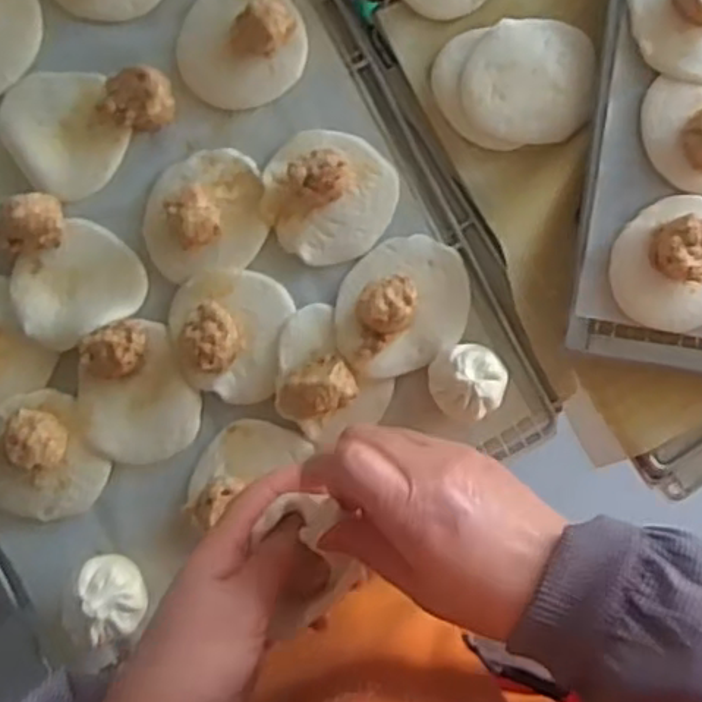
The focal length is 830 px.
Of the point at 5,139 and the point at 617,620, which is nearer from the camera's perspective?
the point at 617,620

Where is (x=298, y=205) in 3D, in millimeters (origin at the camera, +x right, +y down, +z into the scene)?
(-37, -103, 584)

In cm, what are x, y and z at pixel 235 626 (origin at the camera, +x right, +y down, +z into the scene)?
(-5.1, 12.3, 38.1)

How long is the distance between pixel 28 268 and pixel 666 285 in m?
0.44

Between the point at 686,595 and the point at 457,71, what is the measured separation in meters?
0.38

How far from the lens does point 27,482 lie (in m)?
0.58

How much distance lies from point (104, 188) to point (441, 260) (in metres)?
0.24

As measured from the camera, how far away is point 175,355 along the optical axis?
0.59m

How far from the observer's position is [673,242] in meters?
0.53

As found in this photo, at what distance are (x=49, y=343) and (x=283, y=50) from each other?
10.32 inches

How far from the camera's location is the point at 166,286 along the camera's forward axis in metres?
0.60

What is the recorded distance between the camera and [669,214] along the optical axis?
0.55 m

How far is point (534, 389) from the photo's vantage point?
0.60m

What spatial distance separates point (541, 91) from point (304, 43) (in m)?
0.17

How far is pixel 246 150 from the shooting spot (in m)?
0.59

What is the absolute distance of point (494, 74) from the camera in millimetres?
563

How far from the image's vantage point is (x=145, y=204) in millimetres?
594

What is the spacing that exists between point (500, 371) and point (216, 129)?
264 millimetres

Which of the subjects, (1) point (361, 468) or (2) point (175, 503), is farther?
(2) point (175, 503)

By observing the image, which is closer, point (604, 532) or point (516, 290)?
point (604, 532)

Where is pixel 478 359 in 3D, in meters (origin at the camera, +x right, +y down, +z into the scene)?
(0.086, 0.006, 0.556)
